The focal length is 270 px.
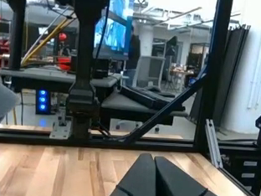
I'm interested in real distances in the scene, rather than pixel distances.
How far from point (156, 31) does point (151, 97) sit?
404.4 cm

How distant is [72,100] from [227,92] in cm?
417.8

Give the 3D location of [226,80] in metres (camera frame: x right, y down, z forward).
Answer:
(1.576, -0.275, 4.479)

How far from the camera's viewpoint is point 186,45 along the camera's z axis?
490.2cm

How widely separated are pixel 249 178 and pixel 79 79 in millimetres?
654

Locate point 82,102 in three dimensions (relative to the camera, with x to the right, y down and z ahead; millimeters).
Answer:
(-130, 14, 737)

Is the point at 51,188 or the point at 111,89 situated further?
the point at 111,89

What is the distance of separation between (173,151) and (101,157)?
9.36 inches

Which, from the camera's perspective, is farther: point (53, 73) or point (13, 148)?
point (53, 73)

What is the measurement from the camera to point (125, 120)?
107.9 centimetres

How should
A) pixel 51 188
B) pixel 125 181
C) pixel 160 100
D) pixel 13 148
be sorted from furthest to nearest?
1. pixel 160 100
2. pixel 13 148
3. pixel 51 188
4. pixel 125 181

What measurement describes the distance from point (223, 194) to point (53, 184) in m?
0.362

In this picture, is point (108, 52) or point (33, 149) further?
point (108, 52)

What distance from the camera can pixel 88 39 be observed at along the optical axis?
0.713 meters

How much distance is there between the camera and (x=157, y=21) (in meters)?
4.939

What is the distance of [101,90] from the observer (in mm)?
1198

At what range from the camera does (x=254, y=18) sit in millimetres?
4204

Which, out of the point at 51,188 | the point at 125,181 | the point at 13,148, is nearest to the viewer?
the point at 125,181

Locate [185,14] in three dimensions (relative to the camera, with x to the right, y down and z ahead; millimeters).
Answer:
(963, -1452, 4875)

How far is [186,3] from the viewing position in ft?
16.099

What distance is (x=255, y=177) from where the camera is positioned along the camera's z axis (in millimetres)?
906

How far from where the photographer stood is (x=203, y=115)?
83.8cm

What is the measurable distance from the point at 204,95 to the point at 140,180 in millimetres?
789
